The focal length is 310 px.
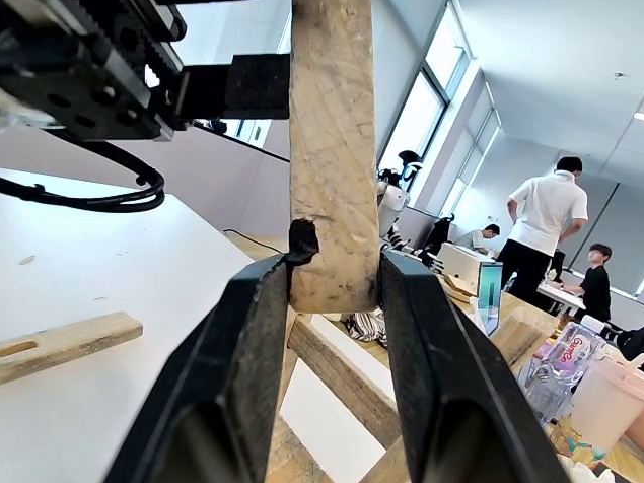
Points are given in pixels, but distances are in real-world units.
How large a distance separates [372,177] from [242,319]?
0.060 meters

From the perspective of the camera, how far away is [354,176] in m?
0.098

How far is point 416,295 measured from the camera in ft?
0.220

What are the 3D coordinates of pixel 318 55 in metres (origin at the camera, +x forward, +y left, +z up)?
(0.103, 0.001, 0.061)

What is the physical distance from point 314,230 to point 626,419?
627 millimetres

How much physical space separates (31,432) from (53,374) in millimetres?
64

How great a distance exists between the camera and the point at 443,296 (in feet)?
0.221

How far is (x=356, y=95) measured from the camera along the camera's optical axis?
102mm

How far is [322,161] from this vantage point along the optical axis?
0.325 ft

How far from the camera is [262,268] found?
0.081m

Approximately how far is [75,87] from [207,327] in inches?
3.61

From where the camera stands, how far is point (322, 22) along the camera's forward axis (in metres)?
0.103

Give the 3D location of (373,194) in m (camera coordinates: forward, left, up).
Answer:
(0.097, -0.016, 0.015)

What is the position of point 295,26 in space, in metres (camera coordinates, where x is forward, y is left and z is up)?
(0.104, 0.009, 0.071)

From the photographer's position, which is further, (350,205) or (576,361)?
(576,361)

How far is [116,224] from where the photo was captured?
68.4 cm

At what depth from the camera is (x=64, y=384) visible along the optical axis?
28.9cm

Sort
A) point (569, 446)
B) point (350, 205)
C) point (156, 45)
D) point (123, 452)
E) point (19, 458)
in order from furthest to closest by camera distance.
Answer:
point (569, 446)
point (19, 458)
point (156, 45)
point (350, 205)
point (123, 452)

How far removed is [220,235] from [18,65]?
0.809 meters

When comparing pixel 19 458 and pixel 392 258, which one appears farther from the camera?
pixel 19 458

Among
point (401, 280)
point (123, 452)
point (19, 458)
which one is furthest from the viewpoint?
point (19, 458)

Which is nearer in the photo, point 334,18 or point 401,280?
point 401,280

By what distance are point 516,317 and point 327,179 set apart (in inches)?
4.56
